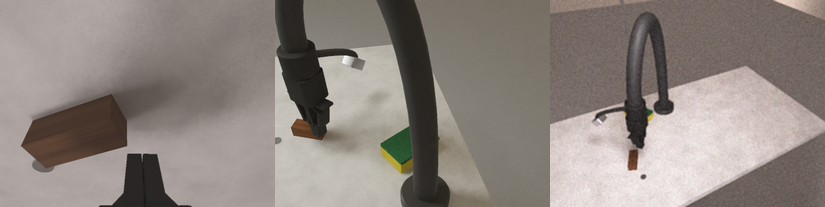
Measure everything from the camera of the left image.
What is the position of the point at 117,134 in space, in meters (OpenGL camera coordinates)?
(-0.014, -0.020, -0.139)

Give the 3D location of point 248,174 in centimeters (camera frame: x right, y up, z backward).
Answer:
(11.4, -7.3, -22.3)

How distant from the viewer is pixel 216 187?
23.8cm

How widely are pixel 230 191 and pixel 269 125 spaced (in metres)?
0.105

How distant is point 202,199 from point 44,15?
0.815ft

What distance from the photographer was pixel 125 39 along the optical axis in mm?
126

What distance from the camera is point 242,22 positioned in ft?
0.405

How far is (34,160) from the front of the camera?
19.1 cm

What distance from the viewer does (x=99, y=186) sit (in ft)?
0.740

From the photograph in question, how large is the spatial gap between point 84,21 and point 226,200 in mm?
253

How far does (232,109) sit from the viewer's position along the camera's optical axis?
0.165 meters

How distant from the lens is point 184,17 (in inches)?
4.72

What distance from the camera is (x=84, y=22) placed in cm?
11.8

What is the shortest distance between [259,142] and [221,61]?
97mm

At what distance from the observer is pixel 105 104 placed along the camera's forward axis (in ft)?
0.469

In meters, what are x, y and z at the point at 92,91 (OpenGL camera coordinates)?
(-0.032, 0.008, -0.148)
